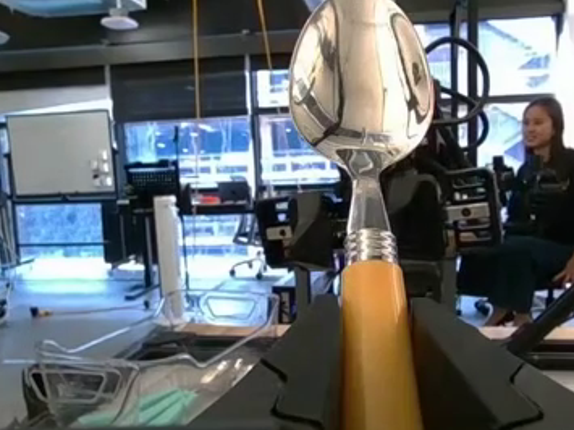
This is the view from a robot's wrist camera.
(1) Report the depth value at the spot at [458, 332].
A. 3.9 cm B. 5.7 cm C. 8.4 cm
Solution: C. 8.4 cm
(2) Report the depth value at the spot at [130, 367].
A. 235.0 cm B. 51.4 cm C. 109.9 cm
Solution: B. 51.4 cm
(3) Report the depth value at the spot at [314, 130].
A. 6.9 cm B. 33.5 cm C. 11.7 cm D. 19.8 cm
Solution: C. 11.7 cm
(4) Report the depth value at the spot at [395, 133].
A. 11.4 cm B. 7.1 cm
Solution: A. 11.4 cm
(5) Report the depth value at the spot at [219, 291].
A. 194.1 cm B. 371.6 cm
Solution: B. 371.6 cm
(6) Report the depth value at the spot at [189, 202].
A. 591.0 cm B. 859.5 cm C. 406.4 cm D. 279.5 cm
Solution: C. 406.4 cm
